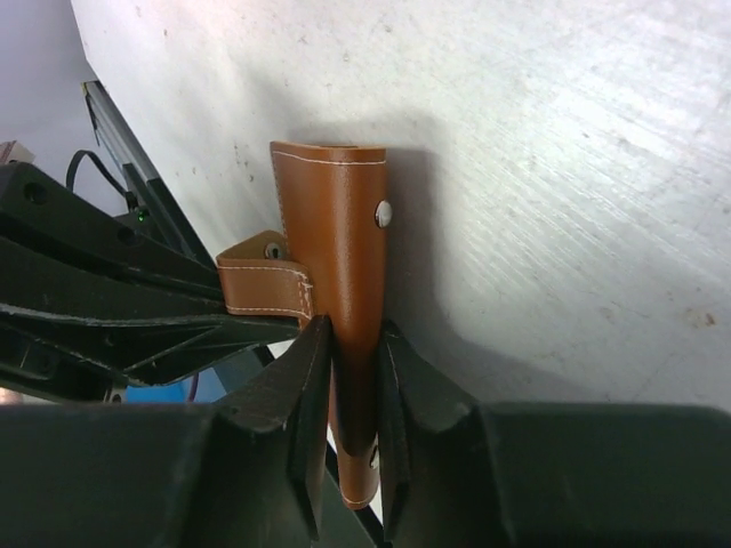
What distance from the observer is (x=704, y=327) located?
7.3 centimetres

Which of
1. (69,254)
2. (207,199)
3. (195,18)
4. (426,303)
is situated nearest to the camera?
(426,303)

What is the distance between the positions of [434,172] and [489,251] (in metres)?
0.02

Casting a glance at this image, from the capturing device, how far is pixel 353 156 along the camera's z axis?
108 mm

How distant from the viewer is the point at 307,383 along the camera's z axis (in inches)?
3.61

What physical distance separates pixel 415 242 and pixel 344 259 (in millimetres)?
22

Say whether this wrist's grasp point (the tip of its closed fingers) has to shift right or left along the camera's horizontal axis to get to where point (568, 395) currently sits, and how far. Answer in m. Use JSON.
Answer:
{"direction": "right", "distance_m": 0.049}

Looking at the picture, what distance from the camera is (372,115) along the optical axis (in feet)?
0.41

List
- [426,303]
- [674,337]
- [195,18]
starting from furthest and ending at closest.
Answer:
[195,18], [426,303], [674,337]

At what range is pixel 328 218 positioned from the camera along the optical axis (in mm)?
119

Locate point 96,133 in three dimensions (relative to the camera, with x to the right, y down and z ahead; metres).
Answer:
(-0.376, -0.197, 0.627)

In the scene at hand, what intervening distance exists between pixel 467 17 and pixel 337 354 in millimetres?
92

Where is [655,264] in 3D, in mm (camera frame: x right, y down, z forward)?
(50, -1, 76)

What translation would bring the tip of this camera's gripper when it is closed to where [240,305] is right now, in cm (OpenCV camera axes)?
(-4.4, -0.6, 2.2)

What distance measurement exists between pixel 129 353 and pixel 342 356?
0.11 meters

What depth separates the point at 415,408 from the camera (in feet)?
0.26

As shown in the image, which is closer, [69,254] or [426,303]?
[426,303]

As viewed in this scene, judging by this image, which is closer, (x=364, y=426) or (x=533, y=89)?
(x=533, y=89)

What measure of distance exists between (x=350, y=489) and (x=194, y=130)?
0.21 meters

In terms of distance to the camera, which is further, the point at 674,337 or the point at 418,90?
the point at 418,90

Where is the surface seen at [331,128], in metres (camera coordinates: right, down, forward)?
(-0.010, -0.046, 0.144)

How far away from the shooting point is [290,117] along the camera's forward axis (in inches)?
6.45

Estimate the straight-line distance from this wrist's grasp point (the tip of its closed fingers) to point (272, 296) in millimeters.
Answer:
36

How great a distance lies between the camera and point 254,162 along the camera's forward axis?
207mm

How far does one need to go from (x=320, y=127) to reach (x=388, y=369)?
0.09 m

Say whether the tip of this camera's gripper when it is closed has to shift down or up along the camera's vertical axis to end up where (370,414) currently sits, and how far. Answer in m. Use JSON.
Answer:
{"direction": "down", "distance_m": 0.026}

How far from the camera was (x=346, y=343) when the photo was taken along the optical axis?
13.0 centimetres
